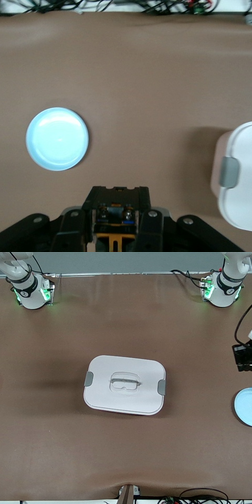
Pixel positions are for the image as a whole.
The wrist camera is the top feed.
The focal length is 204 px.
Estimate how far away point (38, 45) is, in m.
0.615
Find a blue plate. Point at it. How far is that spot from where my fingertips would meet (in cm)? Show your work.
Where the fingertips would meet: pixel (119, 205), depth ~ 16.4 cm
Blue plate: pixel (56, 139), depth ~ 60.9 cm
Forward = object depth - fingertip depth = 60.9 - 16.4 = 44.5 cm
Right of the fingertips ~ -21.4 cm
Down from the fingertips ~ -2.9 cm
Total distance = sqrt(forward**2 + right**2 + down**2) = sqrt(44.5**2 + (-21.4)**2 + (-2.9)**2) = 49.5 cm
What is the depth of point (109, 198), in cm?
13.4
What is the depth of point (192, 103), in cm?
58.8
